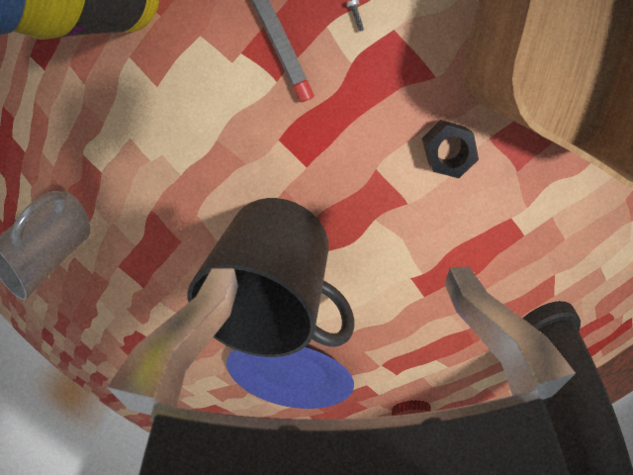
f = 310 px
**Question:** What margin of depth does the plate at (x=292, y=378) have over the nut at (x=457, y=161) (m)? No need to be exact.
**Answer:** 0.18m

**Question:** Who is nearer to the camera, the spot at (x=157, y=139) or the mug at (x=286, y=259)?
**Answer:** the mug at (x=286, y=259)

**Question:** The gear at (x=410, y=408) from the plate at (x=292, y=378), distance (m)? No need to be exact.
**Answer:** 0.17m

**Question:** Is the distance from the camera to the spot at (x=176, y=170) greater than the distance to the pencil at (x=283, y=49)? Answer yes or no.
**Answer:** yes

**Question:** What's the range from the camera to the gear at (x=410, y=408) (m)? No need to be exact.
**Answer:** 0.36m

**Question:** How far does the camera sit from the bolt at (x=356, y=14) (m)? No need to be exact.
**Answer:** 0.15m

**Question:** If I'm looking through this camera, how far away is the spot at (x=271, y=149) (m)? No need to be exact.
**Answer:** 0.21m

